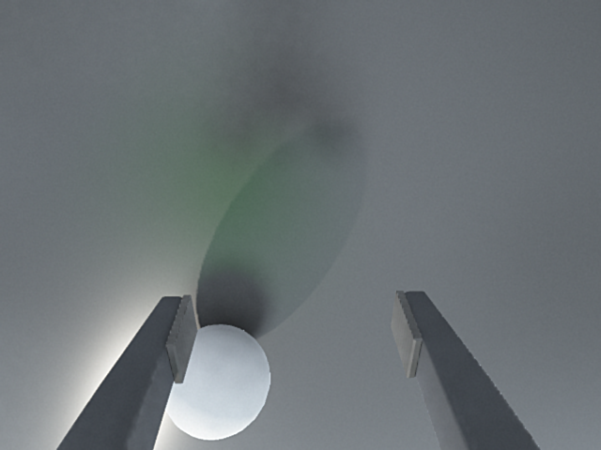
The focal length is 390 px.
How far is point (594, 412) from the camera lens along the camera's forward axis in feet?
0.98

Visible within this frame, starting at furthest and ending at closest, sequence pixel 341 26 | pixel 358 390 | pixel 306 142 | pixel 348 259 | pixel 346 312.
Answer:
pixel 358 390
pixel 346 312
pixel 348 259
pixel 306 142
pixel 341 26

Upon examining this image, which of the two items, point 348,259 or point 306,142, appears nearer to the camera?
point 306,142

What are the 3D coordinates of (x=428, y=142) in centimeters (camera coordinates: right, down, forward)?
(5.7, -3.7, 17.6)

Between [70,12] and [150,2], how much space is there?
29 millimetres

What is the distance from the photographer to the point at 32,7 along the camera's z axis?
5.56 inches

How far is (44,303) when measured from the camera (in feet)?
0.70

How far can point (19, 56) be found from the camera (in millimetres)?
149

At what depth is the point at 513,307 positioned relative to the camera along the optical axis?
0.767 ft

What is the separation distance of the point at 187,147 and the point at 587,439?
1.237 ft

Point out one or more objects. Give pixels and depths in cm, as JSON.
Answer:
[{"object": "ball", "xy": [221, 383], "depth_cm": 18.5}]

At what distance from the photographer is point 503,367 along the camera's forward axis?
0.26 metres

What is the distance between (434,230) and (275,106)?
0.332 feet

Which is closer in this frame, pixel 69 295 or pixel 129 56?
pixel 129 56

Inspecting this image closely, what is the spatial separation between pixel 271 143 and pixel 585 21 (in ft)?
0.43

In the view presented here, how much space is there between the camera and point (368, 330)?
238mm

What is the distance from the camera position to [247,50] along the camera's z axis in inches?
5.98

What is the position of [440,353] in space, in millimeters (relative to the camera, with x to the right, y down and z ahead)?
(35, 33, 100)
